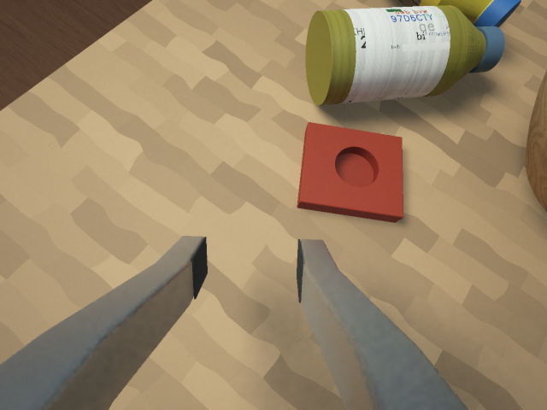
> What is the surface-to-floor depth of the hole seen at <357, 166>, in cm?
About 0.9 centimeters.
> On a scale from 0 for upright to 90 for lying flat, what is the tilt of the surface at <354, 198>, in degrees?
About 90 degrees.
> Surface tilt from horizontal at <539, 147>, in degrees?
About 59 degrees.
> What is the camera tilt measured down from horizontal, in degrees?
About 69 degrees.
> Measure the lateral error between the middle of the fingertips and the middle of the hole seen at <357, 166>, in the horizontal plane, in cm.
About 9.7 centimeters.
